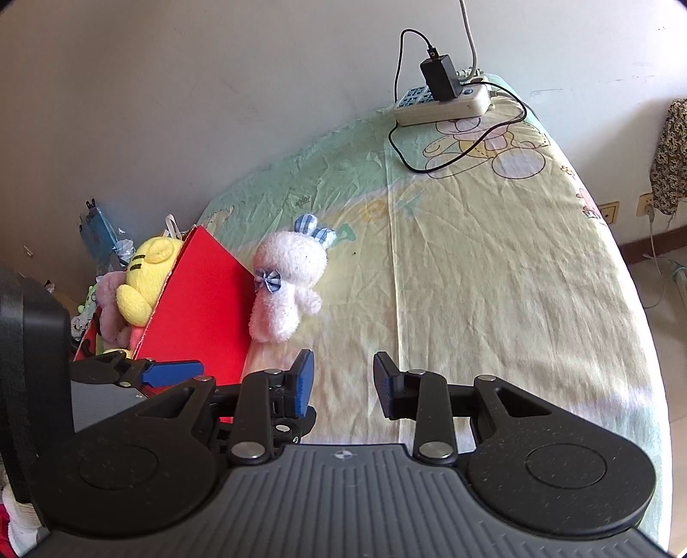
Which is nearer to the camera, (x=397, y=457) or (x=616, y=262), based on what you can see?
(x=397, y=457)

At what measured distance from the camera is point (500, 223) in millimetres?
281

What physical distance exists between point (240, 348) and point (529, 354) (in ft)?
0.982

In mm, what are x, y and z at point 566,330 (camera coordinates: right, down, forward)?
(161, 37, 191)

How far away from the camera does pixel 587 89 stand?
17.52 inches

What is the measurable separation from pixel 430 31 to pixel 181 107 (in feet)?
1.881

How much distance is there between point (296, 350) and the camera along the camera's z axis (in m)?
0.322

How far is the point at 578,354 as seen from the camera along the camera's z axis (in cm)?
17.7

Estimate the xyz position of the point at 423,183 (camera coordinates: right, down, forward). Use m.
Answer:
(0.098, -0.119, 0.379)

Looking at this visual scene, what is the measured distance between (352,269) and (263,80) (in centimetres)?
48.9

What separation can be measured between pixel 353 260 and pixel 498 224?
0.536 feet

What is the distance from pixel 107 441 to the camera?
0.156 ft

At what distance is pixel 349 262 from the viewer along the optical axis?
0.363 metres

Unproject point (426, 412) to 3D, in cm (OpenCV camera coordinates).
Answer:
(2.0, 3.2, 7.1)

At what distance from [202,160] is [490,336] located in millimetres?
782

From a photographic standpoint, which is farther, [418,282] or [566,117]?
[566,117]

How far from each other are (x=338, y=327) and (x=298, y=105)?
1.705 feet

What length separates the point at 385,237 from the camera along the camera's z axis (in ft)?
1.175

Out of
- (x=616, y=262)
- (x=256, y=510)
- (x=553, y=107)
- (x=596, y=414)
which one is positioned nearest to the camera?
(x=256, y=510)

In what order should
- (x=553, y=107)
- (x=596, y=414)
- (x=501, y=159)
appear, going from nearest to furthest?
(x=596, y=414)
(x=501, y=159)
(x=553, y=107)

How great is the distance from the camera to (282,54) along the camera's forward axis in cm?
51.6

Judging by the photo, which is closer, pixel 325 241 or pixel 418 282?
pixel 418 282

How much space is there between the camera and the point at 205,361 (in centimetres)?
30.4
